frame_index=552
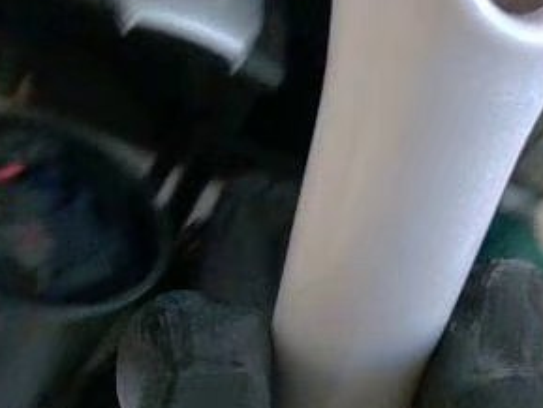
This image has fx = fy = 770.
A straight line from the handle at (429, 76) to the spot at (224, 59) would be 31.2 in long.
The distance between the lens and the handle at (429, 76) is 2.6 in.
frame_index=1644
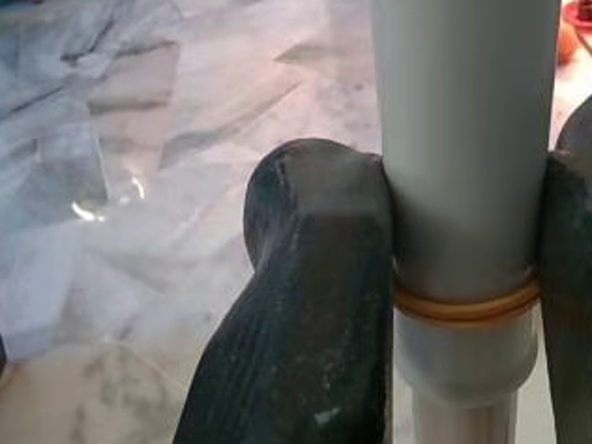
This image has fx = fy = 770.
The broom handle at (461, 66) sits 3.0 in from the camera.
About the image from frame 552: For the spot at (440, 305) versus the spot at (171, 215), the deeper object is the spot at (171, 215).
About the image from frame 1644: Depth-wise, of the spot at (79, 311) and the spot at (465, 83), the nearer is the spot at (465, 83).
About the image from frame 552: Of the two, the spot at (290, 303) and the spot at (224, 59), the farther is the spot at (224, 59).
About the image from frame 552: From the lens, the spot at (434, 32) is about 2.6 in away.
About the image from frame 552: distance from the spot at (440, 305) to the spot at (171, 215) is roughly 37.8 in
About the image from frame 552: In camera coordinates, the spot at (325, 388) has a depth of 3.4 in.
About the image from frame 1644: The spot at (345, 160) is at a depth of 4.2 in.
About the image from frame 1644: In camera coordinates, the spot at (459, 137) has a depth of 3.2 in.
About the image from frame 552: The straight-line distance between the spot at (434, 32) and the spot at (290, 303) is 1.5 in.
